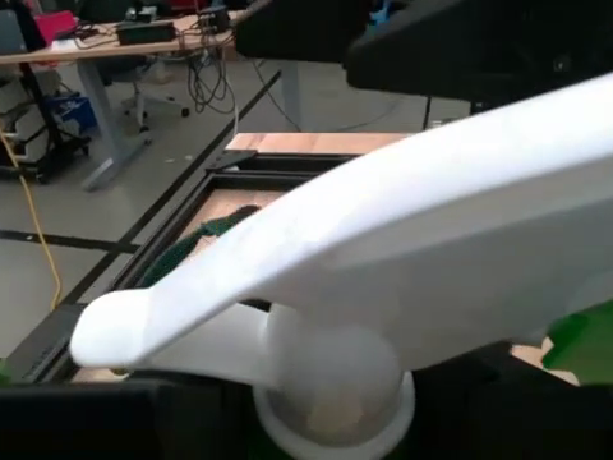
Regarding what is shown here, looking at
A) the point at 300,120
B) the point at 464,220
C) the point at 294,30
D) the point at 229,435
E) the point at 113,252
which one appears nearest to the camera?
the point at 464,220

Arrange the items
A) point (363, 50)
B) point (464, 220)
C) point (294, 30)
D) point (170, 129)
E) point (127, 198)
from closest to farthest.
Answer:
point (464, 220) → point (363, 50) → point (294, 30) → point (127, 198) → point (170, 129)

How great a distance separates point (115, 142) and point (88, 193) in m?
0.42

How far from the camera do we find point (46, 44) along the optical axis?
2.03m

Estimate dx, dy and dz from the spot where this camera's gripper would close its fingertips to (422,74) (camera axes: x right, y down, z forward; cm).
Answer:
(3.0, -6.5, 1.2)

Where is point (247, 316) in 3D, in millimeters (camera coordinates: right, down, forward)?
(-9, 13, 64)

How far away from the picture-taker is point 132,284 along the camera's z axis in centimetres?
41.1

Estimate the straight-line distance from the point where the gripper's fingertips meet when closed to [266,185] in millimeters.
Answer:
455

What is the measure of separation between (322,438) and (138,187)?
2549 millimetres

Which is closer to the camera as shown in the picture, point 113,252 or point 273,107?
point 113,252

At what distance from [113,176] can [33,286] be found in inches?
38.00

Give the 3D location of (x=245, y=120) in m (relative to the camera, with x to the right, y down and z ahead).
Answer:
(-0.437, -0.778, 2.935)

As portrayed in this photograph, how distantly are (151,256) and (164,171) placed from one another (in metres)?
2.22

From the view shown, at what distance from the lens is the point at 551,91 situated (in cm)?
14.4

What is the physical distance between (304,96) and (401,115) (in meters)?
0.80

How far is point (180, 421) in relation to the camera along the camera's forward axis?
46 millimetres

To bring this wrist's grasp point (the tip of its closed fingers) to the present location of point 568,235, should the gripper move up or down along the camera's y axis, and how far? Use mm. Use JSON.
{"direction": "up", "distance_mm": 20}

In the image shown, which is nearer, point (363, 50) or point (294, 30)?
point (363, 50)

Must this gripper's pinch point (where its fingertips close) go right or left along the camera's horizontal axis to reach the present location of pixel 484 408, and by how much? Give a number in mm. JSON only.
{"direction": "right", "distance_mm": 21}

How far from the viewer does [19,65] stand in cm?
230.3

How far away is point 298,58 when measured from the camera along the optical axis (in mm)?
160

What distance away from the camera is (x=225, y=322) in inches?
2.47

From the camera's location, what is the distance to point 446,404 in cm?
6.8

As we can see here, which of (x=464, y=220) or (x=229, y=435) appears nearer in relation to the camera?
(x=464, y=220)

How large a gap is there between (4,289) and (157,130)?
1.65 m

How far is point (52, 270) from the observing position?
6.004 feet

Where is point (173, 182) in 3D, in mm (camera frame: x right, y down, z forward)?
(-793, -284, 2408)
